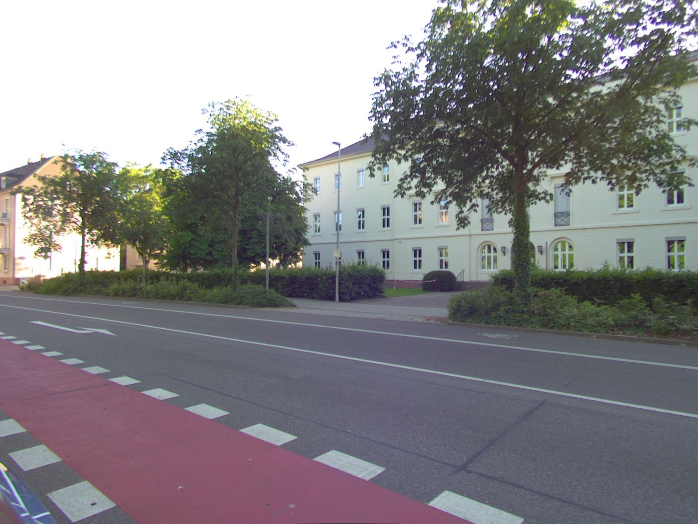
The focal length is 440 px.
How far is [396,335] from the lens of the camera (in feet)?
35.1

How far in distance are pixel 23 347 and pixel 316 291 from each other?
17.4 m

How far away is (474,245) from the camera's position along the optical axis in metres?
35.3

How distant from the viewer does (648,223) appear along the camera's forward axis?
27.4 metres

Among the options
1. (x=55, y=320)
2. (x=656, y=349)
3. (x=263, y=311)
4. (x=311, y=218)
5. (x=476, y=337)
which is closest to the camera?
(x=656, y=349)

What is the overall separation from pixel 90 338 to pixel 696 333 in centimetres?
1403

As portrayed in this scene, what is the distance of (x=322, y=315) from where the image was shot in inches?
661

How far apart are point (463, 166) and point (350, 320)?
19.7 feet

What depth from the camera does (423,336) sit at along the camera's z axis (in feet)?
35.0

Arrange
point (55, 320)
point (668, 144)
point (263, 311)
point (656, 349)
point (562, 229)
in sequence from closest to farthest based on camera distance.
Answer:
point (656, 349) → point (668, 144) → point (55, 320) → point (263, 311) → point (562, 229)

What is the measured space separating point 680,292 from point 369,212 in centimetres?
2995

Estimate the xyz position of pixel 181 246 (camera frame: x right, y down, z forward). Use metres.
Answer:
(-12.68, -1.12, 33.01)

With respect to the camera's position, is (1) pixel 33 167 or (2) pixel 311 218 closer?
(2) pixel 311 218

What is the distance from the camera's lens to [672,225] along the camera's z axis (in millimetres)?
26690

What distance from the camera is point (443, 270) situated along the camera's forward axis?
122 feet

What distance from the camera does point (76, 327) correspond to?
1170cm

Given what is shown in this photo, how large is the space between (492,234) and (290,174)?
62.2 ft

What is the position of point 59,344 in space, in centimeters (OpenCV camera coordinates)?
(-593, 164, 895)

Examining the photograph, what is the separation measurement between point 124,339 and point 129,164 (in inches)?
1768

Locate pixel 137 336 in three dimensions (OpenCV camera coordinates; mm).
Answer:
(-4784, 1649, 9872)

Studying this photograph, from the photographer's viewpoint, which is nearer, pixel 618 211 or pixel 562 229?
pixel 618 211

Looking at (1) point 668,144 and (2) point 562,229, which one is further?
(2) point 562,229

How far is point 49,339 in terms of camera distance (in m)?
9.57
